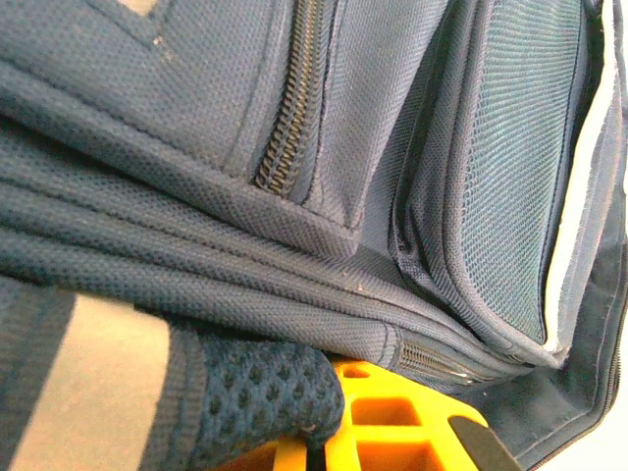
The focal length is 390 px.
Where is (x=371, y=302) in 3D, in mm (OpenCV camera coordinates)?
(14, 15, 88)

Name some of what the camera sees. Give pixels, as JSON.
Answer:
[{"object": "padded mesh strap", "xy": [260, 392]}]

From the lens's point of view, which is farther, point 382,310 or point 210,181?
point 382,310

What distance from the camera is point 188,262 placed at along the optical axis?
0.201 ft

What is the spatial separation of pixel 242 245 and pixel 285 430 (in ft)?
0.100

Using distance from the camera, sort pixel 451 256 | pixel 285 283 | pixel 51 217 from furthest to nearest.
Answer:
pixel 451 256, pixel 285 283, pixel 51 217

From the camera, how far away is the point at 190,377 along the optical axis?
45 mm

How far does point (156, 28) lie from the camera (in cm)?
5.9

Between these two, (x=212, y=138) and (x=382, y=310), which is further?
(x=382, y=310)

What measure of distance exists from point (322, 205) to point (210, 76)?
0.103ft

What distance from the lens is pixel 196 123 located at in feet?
0.204

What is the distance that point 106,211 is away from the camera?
0.055 m

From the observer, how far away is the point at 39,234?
0.165 feet

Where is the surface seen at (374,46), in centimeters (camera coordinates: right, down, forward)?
(1.4, -4.1, 8.4)

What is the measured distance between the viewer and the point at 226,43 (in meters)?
0.064

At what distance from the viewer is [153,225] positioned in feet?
0.192

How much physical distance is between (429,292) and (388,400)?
0.167 feet
